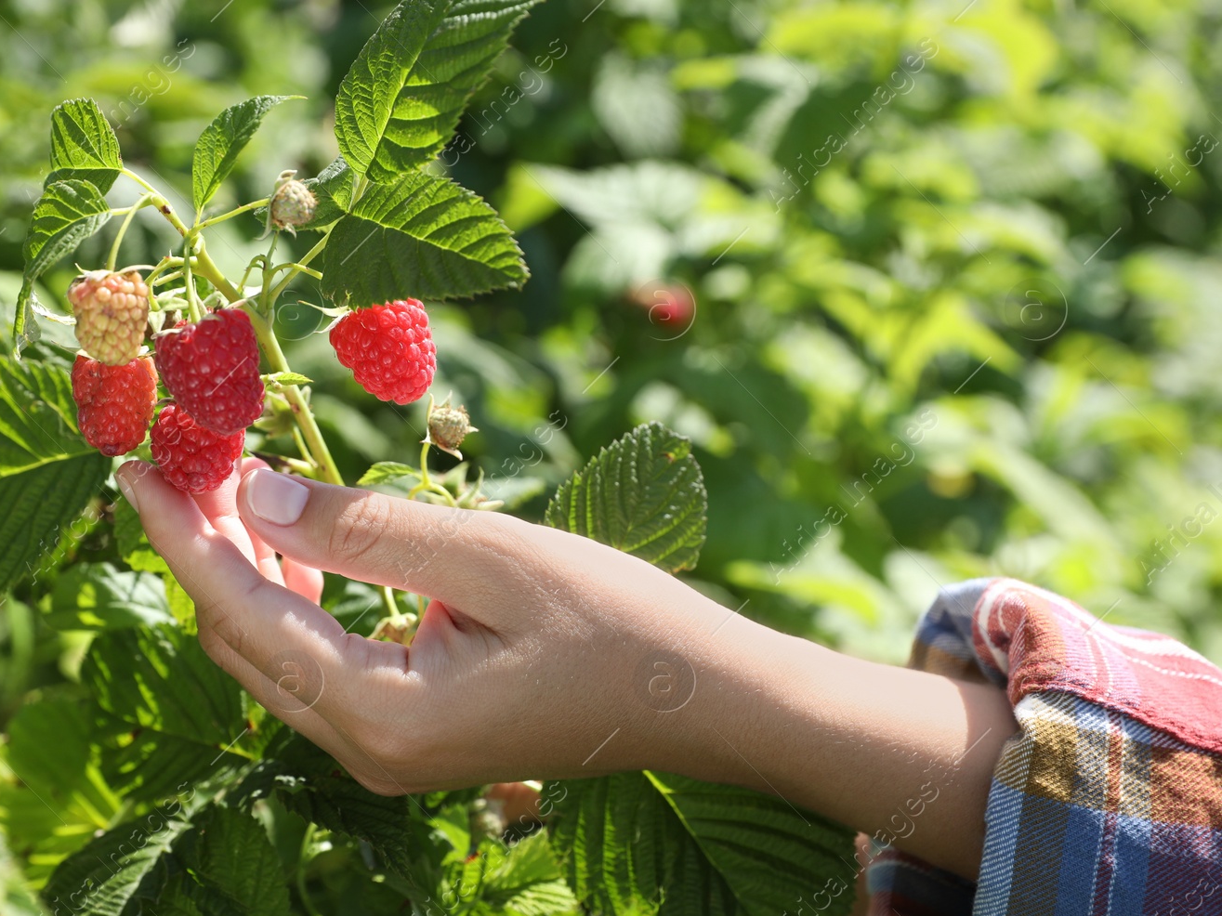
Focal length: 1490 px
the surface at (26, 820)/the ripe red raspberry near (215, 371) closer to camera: ripe red raspberry near (215, 371)
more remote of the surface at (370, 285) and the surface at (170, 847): surface at (170, 847)
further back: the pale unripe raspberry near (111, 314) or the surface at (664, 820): surface at (664, 820)
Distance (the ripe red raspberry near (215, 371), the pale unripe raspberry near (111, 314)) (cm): 2.4
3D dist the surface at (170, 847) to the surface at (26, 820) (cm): 8.4
